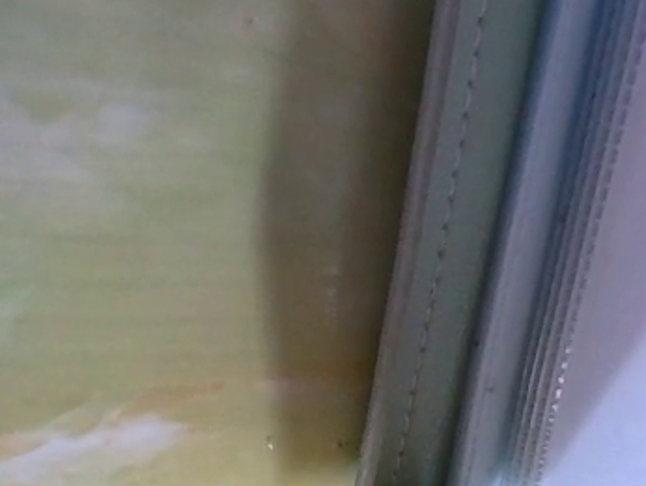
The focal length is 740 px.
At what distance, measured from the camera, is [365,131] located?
0.075 meters

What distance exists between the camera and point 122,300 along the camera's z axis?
7.1 centimetres

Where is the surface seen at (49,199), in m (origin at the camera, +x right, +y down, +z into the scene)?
(-0.023, -0.004, 0.064)

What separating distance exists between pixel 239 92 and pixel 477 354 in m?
0.040

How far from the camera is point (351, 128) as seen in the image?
74 millimetres

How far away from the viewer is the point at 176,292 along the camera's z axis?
0.073m

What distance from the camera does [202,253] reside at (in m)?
0.072

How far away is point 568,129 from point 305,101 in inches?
1.13

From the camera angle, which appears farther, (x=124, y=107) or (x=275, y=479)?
(x=275, y=479)

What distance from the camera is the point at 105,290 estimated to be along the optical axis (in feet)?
0.228

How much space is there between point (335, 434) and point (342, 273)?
0.070 feet

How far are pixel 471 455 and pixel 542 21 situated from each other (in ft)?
0.168

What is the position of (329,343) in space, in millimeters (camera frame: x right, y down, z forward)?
(1, 11, 83)

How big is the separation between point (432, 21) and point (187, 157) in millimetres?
28

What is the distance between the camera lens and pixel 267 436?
0.084 meters

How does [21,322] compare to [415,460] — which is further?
[415,460]

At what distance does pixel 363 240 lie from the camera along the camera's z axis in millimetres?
80

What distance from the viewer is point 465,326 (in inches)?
3.28

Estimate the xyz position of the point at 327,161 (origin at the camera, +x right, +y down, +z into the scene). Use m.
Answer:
(0.001, -0.008, 0.075)
